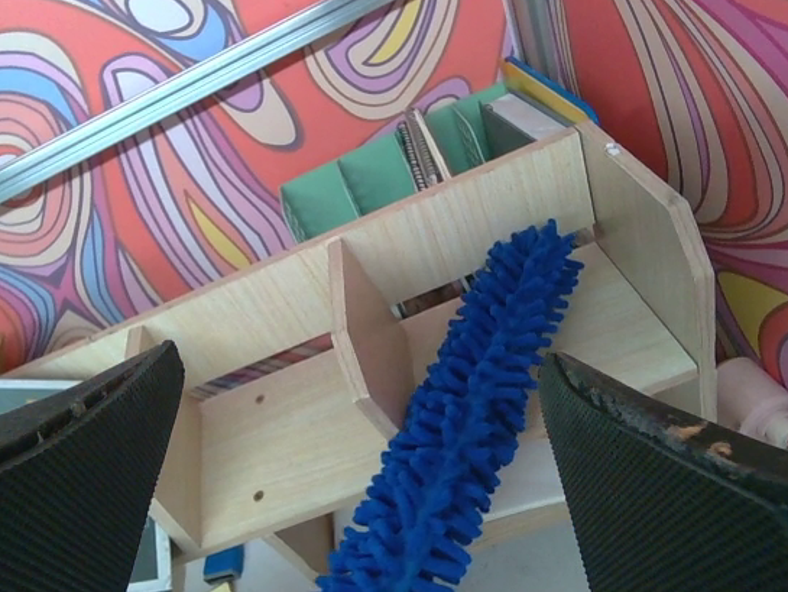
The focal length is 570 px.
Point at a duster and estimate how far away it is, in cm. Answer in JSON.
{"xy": [470, 433], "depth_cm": 33.0}
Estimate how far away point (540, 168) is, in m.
0.41
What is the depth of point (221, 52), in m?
0.60
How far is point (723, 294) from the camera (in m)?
0.54
